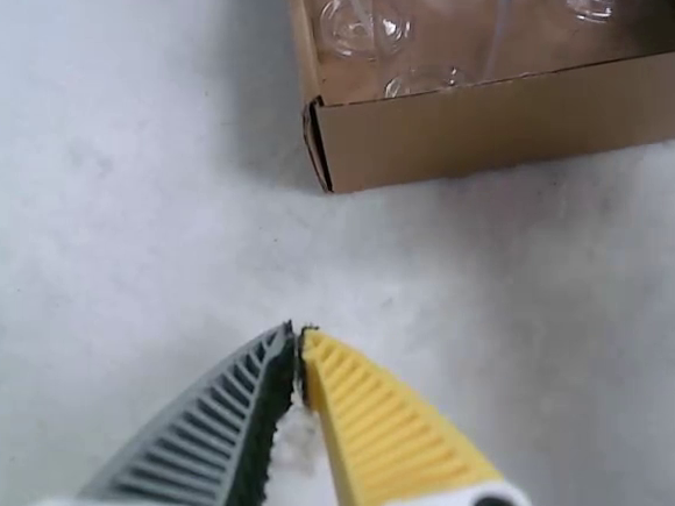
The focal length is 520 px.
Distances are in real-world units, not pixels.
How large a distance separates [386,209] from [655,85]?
0.302ft

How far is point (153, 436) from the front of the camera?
9.4cm

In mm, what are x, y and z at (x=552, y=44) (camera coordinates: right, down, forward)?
(92, -89, 226)

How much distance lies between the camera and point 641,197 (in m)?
0.186

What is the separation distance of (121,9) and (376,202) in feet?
0.546

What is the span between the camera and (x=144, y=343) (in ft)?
0.606

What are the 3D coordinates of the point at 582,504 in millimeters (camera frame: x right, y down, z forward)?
(69, 71, 151)

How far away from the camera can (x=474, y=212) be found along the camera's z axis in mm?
192

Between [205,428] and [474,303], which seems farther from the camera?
[474,303]

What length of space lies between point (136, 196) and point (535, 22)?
0.186m

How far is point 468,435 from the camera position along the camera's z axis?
0.161 metres

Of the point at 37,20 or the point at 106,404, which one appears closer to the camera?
the point at 106,404

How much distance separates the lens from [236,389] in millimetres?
110

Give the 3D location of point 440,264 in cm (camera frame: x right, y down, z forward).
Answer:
(3.6, 0.4, 18.5)

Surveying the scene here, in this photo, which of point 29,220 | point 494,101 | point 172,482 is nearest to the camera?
point 172,482

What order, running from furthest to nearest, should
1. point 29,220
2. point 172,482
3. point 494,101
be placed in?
point 29,220, point 494,101, point 172,482

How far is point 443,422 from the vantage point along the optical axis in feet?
0.332

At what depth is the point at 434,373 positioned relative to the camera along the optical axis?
0.171 metres

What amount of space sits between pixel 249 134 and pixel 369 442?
0.495 feet

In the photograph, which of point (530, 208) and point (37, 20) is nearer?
point (530, 208)

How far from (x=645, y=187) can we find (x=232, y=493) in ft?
0.568

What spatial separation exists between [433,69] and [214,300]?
0.133m

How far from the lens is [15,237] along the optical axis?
20.8 centimetres
